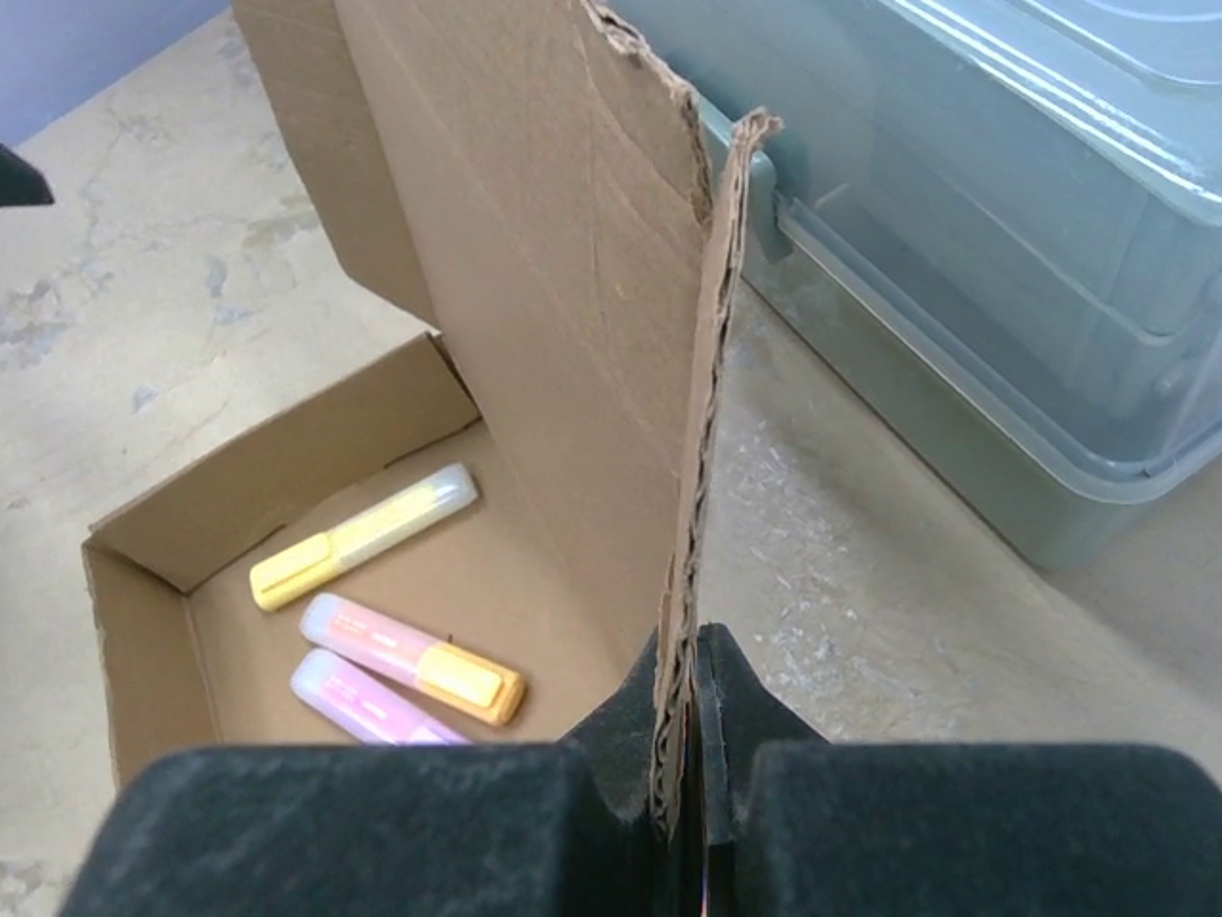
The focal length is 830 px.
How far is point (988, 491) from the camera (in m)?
0.34
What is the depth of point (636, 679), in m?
0.11
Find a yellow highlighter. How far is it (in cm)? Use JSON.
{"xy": [417, 507], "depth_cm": 40.5}
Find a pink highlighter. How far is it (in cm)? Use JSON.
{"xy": [337, 688], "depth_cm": 36.5}
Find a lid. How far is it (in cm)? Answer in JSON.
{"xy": [1215, 90], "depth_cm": 18.2}
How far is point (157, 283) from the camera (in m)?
0.54
